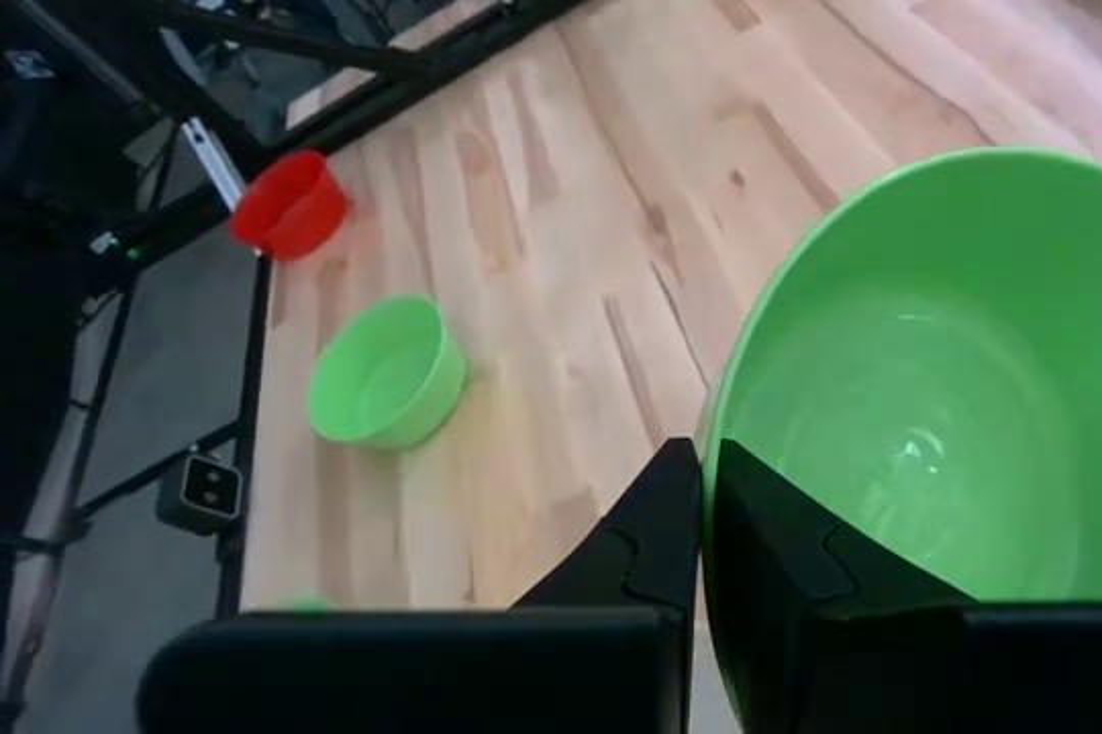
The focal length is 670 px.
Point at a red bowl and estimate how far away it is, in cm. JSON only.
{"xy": [301, 213], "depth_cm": 63.4}
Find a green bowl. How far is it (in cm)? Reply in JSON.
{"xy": [388, 380], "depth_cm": 51.7}
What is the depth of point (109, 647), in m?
1.724
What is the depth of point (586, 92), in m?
0.622
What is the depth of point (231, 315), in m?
2.341
